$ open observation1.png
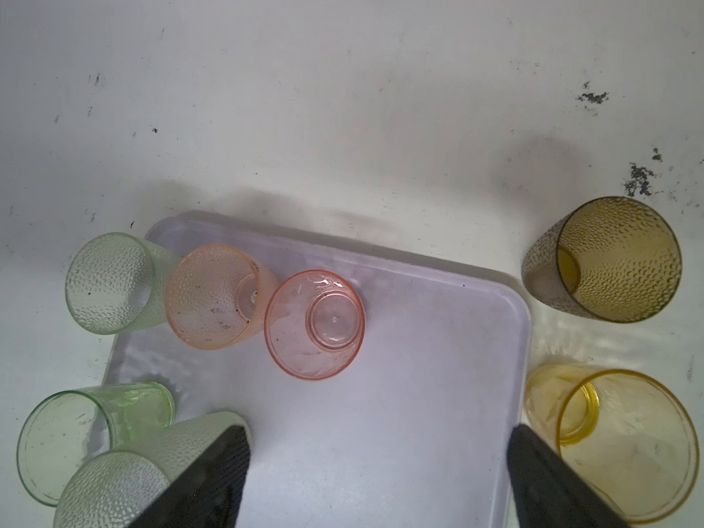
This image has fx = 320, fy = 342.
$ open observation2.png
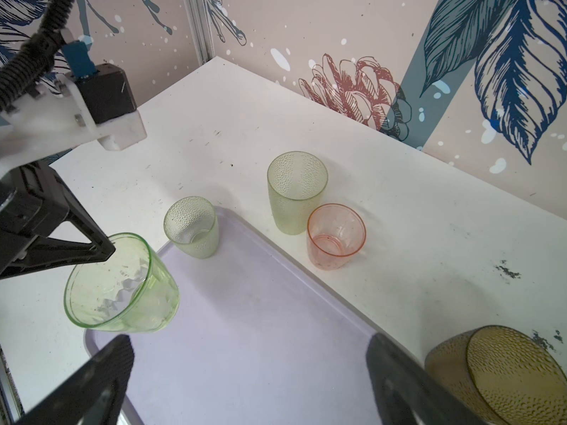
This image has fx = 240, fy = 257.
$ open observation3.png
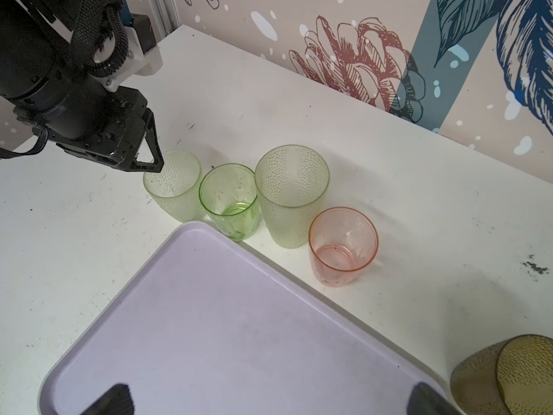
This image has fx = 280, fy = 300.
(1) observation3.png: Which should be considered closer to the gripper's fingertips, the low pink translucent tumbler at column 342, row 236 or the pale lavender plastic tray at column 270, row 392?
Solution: the pale lavender plastic tray
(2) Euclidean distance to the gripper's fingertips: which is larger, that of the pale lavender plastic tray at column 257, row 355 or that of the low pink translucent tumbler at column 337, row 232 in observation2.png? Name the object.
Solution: the low pink translucent tumbler
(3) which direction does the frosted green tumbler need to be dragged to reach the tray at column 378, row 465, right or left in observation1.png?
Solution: right
